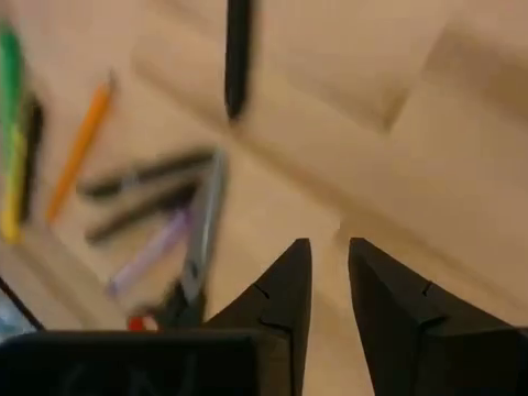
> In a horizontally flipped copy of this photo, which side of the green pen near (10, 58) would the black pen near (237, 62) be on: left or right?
left
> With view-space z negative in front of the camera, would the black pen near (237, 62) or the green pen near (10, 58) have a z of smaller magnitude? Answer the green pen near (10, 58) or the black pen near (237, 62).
the black pen
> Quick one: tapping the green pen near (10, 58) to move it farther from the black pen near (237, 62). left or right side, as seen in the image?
right
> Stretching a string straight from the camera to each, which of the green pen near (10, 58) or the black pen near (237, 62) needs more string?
the green pen
